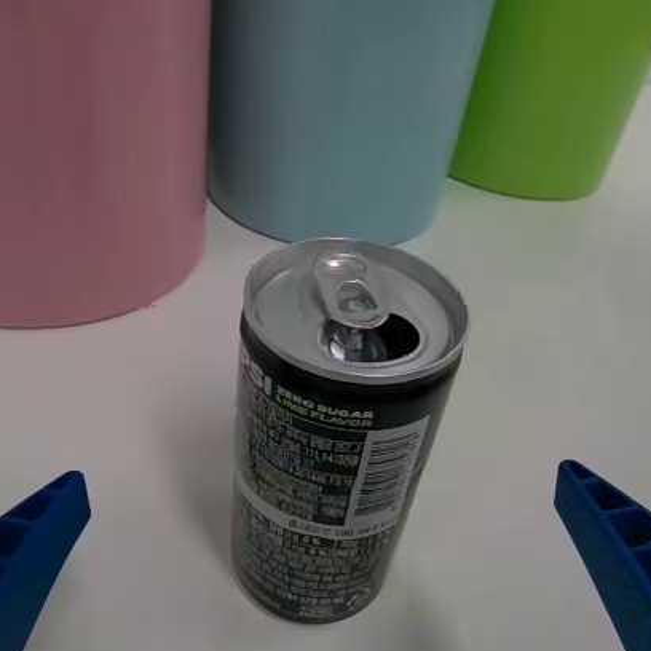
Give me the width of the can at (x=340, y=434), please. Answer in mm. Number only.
49
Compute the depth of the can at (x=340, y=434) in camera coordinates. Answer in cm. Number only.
13.5
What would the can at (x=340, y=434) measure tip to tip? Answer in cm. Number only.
11.3
